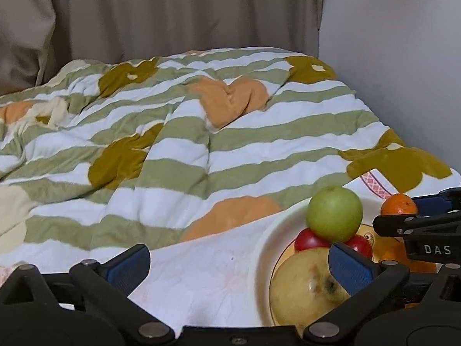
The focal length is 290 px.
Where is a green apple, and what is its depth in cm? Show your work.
Location: (335, 214)
Endpoints: (324, 238), (345, 188)
Size in pixels = √((345 − 324)² + (238 − 188)²) = 54 px
Actual size ≈ 4.7 cm
Distance from the camera = focal length × actual size ÷ size in pixels = 290 × 4.7 ÷ 54 = 25.2 cm
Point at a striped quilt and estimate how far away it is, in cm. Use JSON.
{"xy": [96, 161], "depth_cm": 61.1}
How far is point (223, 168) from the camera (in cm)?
63.7
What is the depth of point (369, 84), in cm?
94.2
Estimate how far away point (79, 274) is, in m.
0.086
